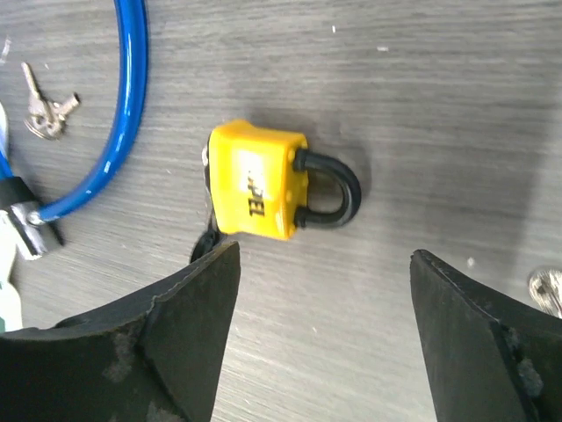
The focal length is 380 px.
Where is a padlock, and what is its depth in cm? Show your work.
Pixel: (260, 160)
Opposite edges: (255, 126), (279, 239)
Apparent size = √((279 − 255)² + (239 − 126)²) = 116 px
Real size ≈ 4.9 cm
Depth = focal length × real size ÷ apparent size = 380 × 4.9 ÷ 116 = 16.1 cm
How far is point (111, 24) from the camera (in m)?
0.200
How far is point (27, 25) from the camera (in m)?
0.228
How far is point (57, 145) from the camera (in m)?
0.254
